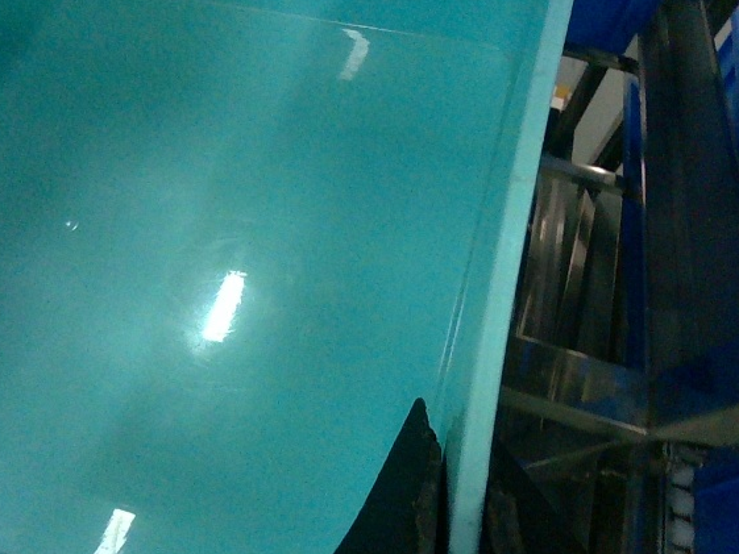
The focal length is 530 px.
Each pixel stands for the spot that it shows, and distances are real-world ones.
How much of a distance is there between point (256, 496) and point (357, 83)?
0.154 meters

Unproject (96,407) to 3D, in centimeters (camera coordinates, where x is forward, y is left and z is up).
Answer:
(17.6, 9.0, -4.3)

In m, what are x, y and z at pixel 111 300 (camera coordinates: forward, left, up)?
(0.189, 0.091, -0.009)

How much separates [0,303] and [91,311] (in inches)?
1.34

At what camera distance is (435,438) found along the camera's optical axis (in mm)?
83

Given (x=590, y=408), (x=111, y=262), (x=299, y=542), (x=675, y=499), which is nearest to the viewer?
(x=299, y=542)

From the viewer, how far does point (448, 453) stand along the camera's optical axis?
0.266 feet

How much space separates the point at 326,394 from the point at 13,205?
0.141 m

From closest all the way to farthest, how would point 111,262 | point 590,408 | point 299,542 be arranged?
point 299,542
point 111,262
point 590,408

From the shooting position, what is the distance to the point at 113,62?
222 mm

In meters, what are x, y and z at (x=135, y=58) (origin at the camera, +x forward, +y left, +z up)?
(0.222, 0.096, 0.089)

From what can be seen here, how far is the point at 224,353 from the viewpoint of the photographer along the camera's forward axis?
179mm

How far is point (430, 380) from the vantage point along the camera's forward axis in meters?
0.168

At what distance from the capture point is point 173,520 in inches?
6.32

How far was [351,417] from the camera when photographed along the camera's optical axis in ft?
0.548

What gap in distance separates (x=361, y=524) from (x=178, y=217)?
0.157 m

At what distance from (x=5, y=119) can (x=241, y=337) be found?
5.40 inches

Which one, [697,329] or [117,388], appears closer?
[117,388]

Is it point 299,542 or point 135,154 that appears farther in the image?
point 135,154

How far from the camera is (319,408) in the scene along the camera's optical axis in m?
0.169

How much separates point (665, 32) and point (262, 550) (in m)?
0.679

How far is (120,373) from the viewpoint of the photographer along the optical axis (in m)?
0.179

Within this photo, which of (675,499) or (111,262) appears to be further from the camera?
(675,499)
